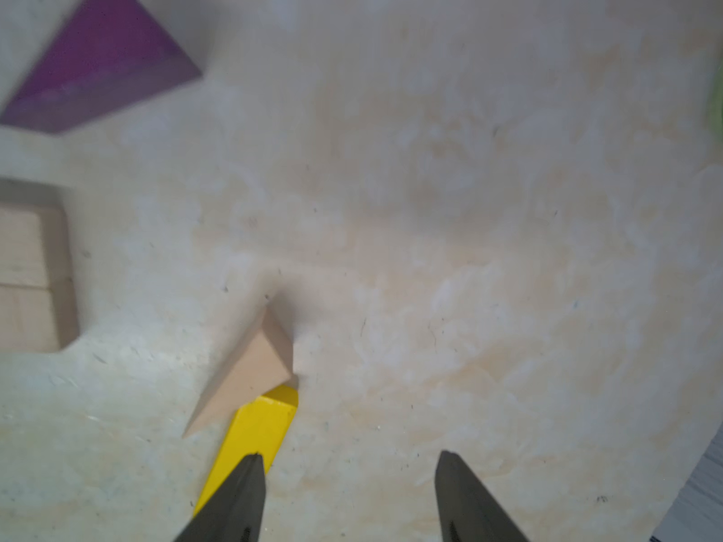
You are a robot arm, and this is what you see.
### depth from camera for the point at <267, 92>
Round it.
Depth: 13 centimetres.

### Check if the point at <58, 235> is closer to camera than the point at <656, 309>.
yes

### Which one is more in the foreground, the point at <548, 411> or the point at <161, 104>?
The point at <161, 104> is nearer the lens.

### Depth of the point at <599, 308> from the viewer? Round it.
21 centimetres from the camera.

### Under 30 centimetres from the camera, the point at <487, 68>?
yes

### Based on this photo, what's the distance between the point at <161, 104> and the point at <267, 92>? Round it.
Just about 4 centimetres.

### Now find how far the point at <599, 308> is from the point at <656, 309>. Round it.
Approximately 5 centimetres.

